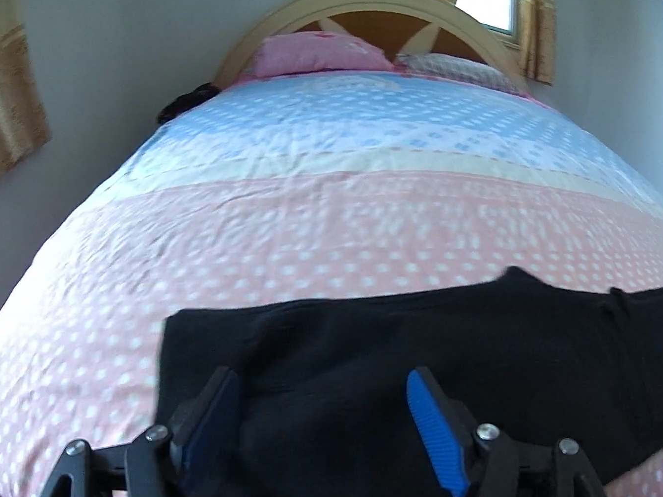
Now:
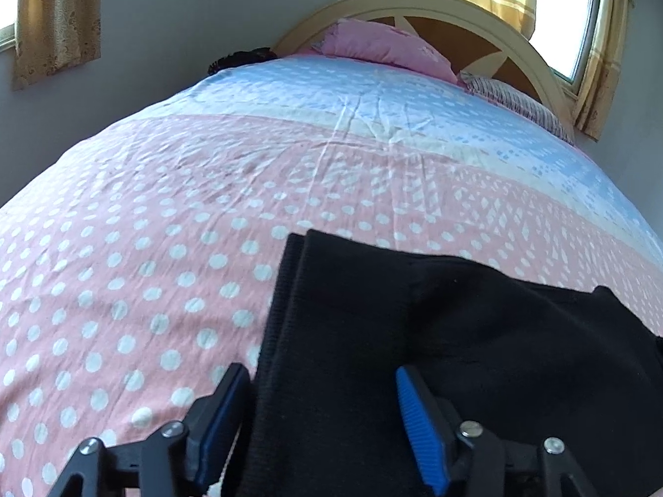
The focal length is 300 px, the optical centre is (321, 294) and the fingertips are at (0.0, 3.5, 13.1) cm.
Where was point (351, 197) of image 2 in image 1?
[236, 256]
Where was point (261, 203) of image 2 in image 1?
[165, 284]
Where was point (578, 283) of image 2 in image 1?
[489, 267]
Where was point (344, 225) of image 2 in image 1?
[223, 289]
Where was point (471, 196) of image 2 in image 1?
[363, 209]
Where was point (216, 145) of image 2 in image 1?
[139, 232]
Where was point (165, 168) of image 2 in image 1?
[103, 265]
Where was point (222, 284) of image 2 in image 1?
[139, 359]
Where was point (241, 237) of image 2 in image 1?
[149, 320]
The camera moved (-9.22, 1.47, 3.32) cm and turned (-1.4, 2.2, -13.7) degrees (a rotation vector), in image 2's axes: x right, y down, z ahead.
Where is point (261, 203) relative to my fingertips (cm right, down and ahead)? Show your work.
Match in image 1: (165, 284)
Lens distortion: too large to triangulate
Estimated depth ≈ 18.8 cm
Right of the camera ≈ -3.9 cm
Down from the camera ≈ -6.0 cm
Offset = (right, down, depth) - fingertips = (-3.9, -6.0, 18.8) - (0.0, 3.5, 13.1) = (-3.9, -9.5, 5.7) cm
Is that point where the fingertips would close? no
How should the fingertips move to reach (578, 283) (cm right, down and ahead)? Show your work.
Match in image 1: (489, 267)
Lens distortion: too large to triangulate
Estimated depth ≈ 19.1 cm
Right of the camera ≈ 22.5 cm
Down from the camera ≈ -1.0 cm
Offset = (right, down, depth) - fingertips = (22.5, -1.0, 19.1) - (0.0, 3.5, 13.1) = (22.5, -4.5, 6.0) cm
Is that point where the fingertips would close? no
